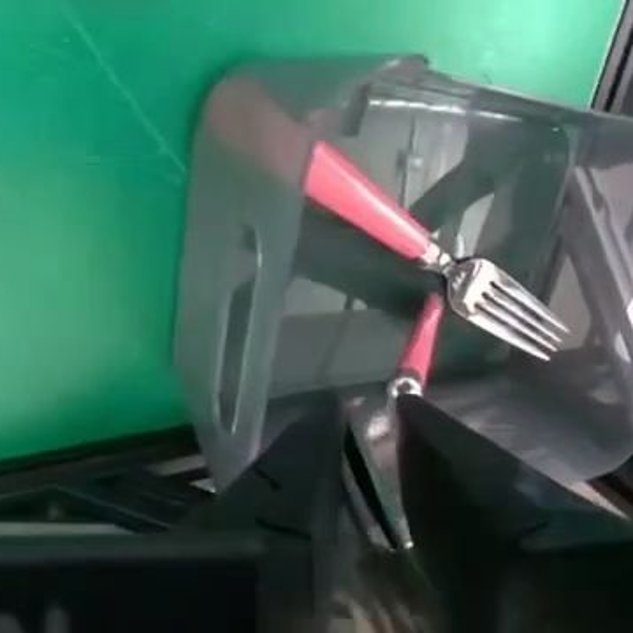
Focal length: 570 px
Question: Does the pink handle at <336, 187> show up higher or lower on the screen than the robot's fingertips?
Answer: higher

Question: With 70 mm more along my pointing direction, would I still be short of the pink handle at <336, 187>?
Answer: yes

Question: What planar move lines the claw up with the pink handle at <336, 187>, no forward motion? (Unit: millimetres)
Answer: left: 4 mm and up: 33 mm

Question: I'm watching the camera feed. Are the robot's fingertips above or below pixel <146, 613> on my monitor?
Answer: above

